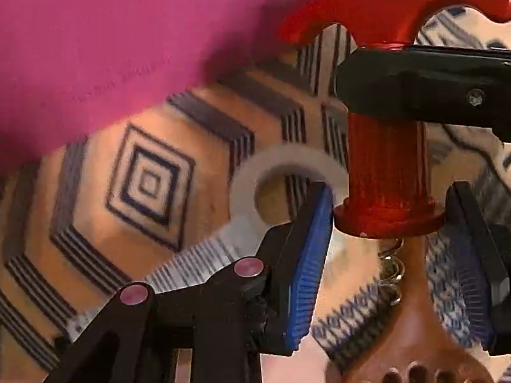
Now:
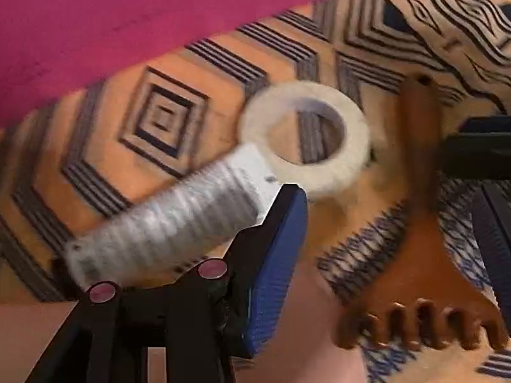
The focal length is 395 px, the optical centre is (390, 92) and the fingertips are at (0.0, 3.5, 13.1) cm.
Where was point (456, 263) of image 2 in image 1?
[445, 325]
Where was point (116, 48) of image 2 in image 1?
[96, 105]
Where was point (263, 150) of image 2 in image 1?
[253, 221]
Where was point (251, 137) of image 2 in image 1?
[241, 207]
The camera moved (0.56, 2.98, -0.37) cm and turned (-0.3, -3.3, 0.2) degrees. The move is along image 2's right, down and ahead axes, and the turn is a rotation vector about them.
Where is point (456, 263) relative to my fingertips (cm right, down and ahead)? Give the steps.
Match in image 1: (445, 325)
Lens distortion: too large to triangulate
Estimated depth ≈ 15.9 cm
Right of the camera ≈ 2.9 cm
Down from the camera ≈ 7.5 cm
Offset = (right, down, depth) - fingertips = (2.9, 7.5, 15.9) - (0.0, 3.5, 13.1) = (2.9, 4.0, 2.8) cm
If I closed now, would that point be between the fingertips? no
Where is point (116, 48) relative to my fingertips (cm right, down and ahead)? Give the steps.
Match in image 1: (96, 105)
Lens distortion: too large to triangulate
Estimated depth ≈ 16.2 cm
Right of the camera ≈ -13.7 cm
Down from the camera ≈ -2.2 cm
Offset = (right, down, depth) - fingertips = (-13.7, -2.2, 16.2) - (0.0, 3.5, 13.1) = (-13.7, -5.7, 3.1) cm
If I closed now, would that point be between the fingertips? no
